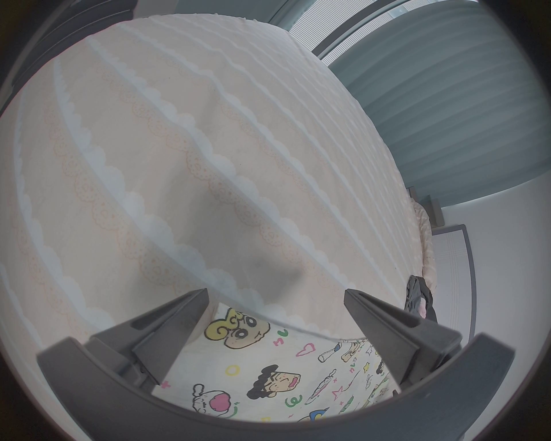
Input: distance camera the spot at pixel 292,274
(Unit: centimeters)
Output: 14.1
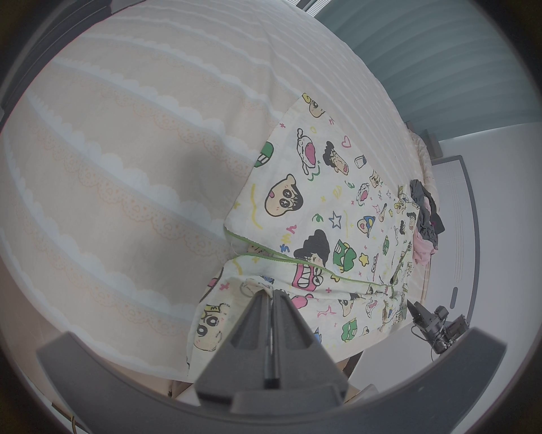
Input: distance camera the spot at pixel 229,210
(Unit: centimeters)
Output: 12.2
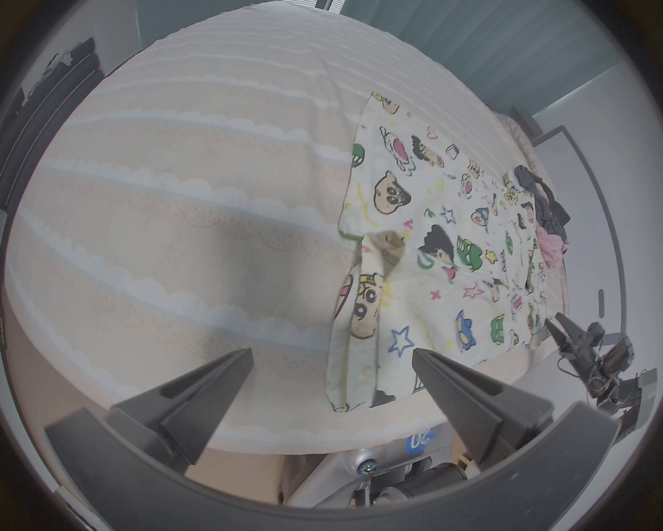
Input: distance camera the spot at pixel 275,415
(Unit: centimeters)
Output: 9.1
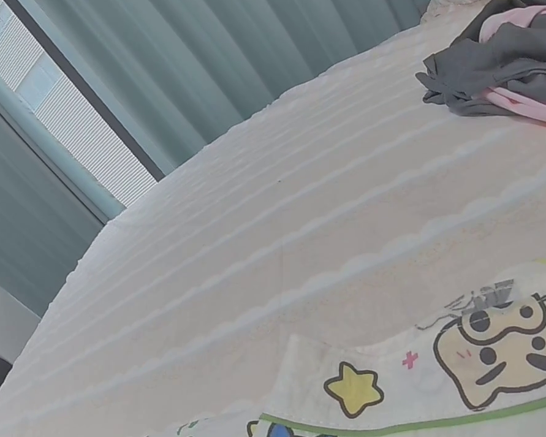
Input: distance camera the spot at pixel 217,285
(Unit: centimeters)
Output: 29.3
